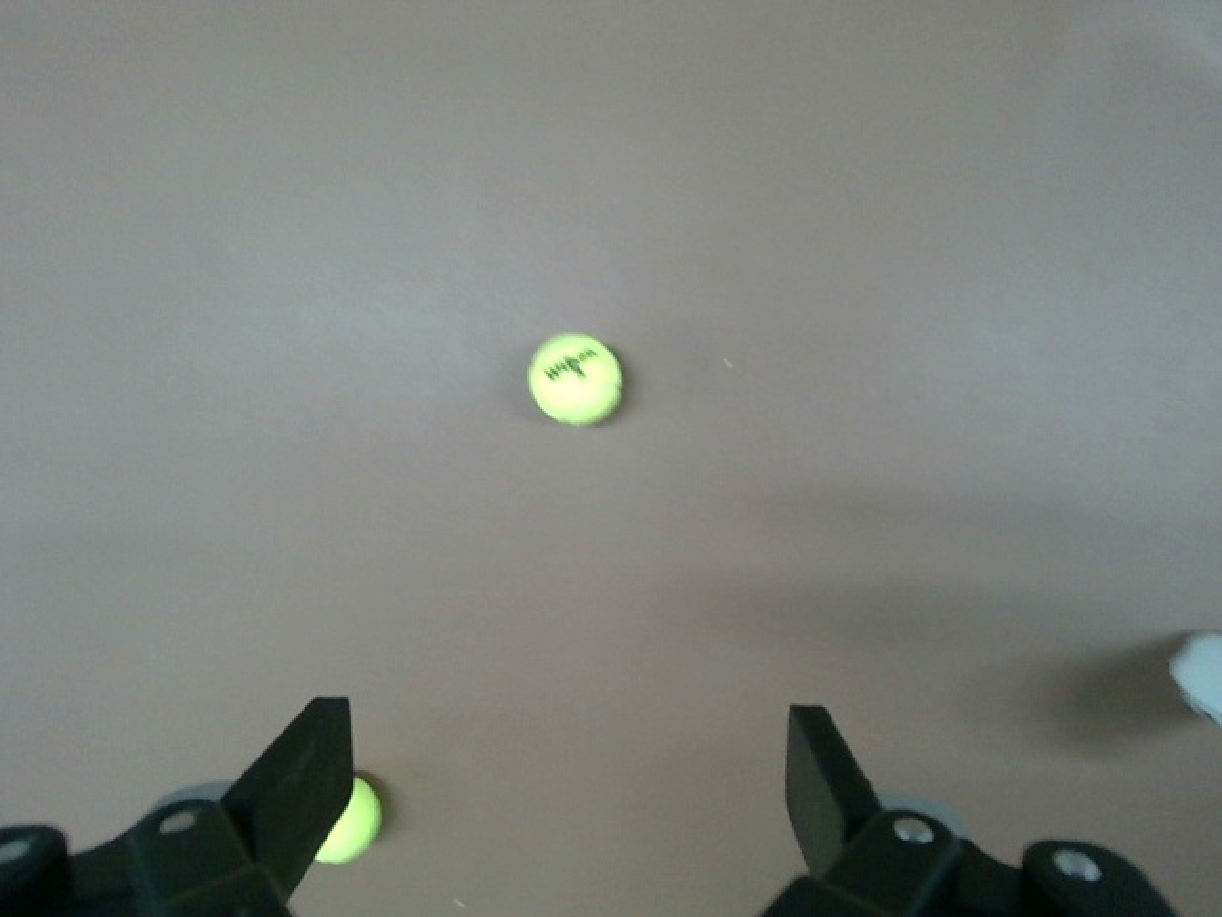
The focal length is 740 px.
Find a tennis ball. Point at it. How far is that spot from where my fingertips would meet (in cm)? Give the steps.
Where the fingertips would meet: at (570, 746), depth ~ 16.4 cm
Tennis ball: at (575, 371), depth ~ 55.0 cm
Forward = object depth - fingertip depth = 55.0 - 16.4 = 38.6 cm
Right of the fingertips ~ -2.0 cm
Down from the fingertips ~ -13.3 cm
Distance = sqrt(forward**2 + right**2 + down**2) = sqrt(38.6**2 + (-2.0)**2 + (-13.3)**2) = 40.9 cm
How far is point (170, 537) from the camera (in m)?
0.640
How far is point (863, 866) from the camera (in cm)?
9.7
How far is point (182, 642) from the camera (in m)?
0.648
